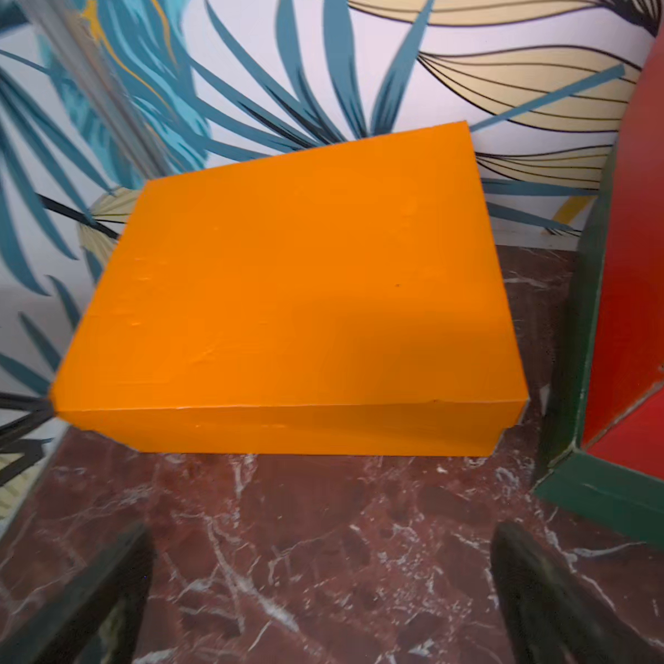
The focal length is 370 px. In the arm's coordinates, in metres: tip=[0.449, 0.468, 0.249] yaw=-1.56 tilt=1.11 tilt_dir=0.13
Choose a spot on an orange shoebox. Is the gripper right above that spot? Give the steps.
Orange shoebox: pixel (298, 316)
Going straight down, the gripper lands at: (394, 594)
Offset right in the image ≈ -0.042 m
Offset up in the image ≈ 0.150 m
Image right, in the arm's axes = (cos(yaw), sin(yaw)) = (cos(-1.56), sin(-1.56)) = (0.011, -1.000)
Image up, in the arm's axes = (-sin(yaw), cos(yaw)) = (1.000, 0.011)
Move = offset right * image right + offset up * image up = -0.042 * (0.011, -1.000) + 0.150 * (1.000, 0.011) = (0.150, 0.044) m
Goal = tip + move = (0.449, 0.468) + (0.150, 0.044) = (0.599, 0.512) m
Distance to move = sqrt(0.150^2 + 0.044^2) = 0.156 m
Lined up (within 0.02 m)? 0.156 >= 0.02, so no
